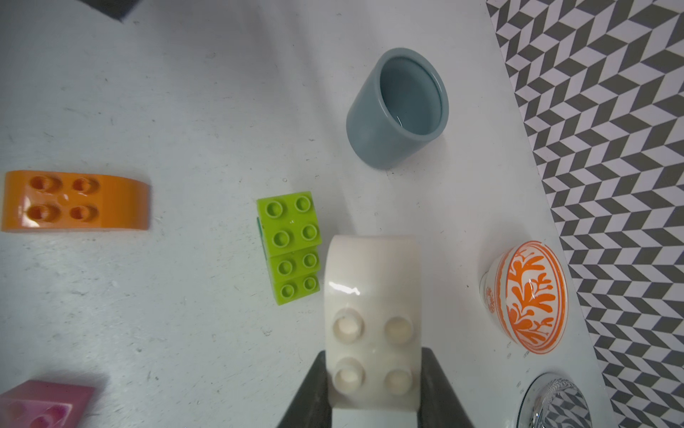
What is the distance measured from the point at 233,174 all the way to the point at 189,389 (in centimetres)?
15.7

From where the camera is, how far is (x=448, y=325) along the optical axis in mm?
292

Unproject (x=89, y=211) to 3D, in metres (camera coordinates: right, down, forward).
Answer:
(-0.166, -0.005, 0.151)

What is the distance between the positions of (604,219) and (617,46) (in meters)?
0.218

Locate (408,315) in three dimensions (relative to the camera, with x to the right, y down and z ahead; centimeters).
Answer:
(1.8, 2.8, 7.5)

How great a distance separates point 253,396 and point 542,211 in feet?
1.592

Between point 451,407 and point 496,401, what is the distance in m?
0.344

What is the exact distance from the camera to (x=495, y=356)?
12.65 inches

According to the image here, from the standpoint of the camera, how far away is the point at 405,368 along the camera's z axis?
0.243 feet

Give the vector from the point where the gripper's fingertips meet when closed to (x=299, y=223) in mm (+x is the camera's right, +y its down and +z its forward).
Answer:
(-39, -49, 63)

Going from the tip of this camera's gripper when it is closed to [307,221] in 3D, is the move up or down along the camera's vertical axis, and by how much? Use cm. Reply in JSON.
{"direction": "up", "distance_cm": 5.0}

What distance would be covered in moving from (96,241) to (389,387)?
21.1 centimetres

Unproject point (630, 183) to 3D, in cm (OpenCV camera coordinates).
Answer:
(38.4, -4.8, 32.9)

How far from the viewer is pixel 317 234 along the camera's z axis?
6.45 inches

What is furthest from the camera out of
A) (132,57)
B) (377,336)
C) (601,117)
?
(601,117)

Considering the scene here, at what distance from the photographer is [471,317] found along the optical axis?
31.0 cm

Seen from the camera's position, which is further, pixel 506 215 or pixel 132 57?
pixel 506 215

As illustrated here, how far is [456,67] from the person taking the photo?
36.5cm

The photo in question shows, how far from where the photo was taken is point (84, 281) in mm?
159

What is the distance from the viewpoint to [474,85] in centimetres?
37.9

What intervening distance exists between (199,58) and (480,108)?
0.377 m

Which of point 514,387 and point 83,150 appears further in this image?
point 514,387

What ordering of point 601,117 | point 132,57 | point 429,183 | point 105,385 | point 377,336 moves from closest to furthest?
point 377,336
point 105,385
point 132,57
point 429,183
point 601,117

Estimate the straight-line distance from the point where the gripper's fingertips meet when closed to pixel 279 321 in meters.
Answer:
0.137

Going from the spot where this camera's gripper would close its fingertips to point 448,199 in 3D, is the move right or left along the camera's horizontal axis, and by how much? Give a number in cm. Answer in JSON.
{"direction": "right", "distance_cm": 12.4}

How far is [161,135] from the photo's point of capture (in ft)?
0.613

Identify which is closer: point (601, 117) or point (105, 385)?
point (105, 385)
